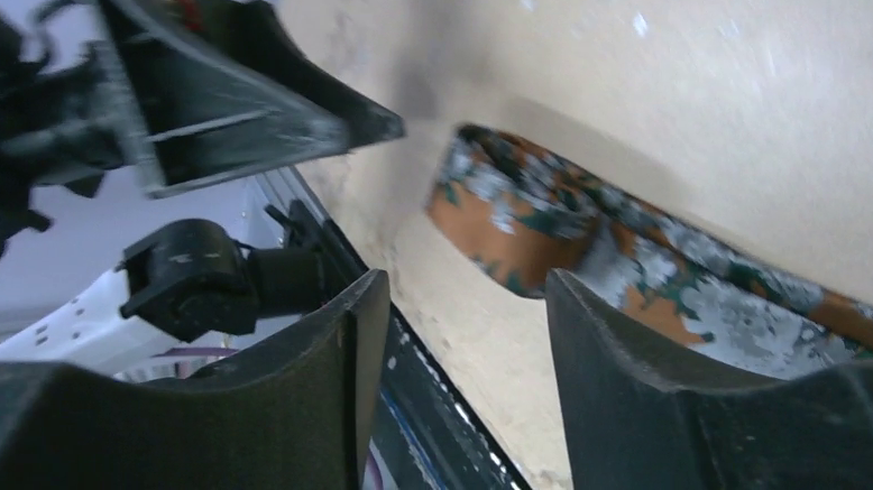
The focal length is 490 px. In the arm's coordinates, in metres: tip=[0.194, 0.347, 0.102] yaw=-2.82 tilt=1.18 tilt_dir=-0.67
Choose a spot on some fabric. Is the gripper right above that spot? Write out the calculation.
Fabric: pixel (531, 215)
Where the gripper would land: (630, 264)
Gap right in the image ~ -0.022 m
Gap up in the image ~ 0.020 m
Image right, in the arm's axes = (cos(yaw), sin(yaw)) = (cos(-2.82), sin(-2.82)) = (-0.949, -0.316)
Image up, in the arm's axes = (-sin(yaw), cos(yaw)) = (0.316, -0.949)
Move = gap right * image right + gap up * image up = -0.022 * (-0.949, -0.316) + 0.020 * (0.316, -0.949) = (0.027, -0.012) m
Goal = tip + move = (0.194, 0.347) + (0.027, -0.012) = (0.221, 0.335) m
Length of the move = sqrt(0.027**2 + (-0.012)**2) = 0.030 m
Lined up (within 0.02 m)? 0.030 >= 0.02, so no
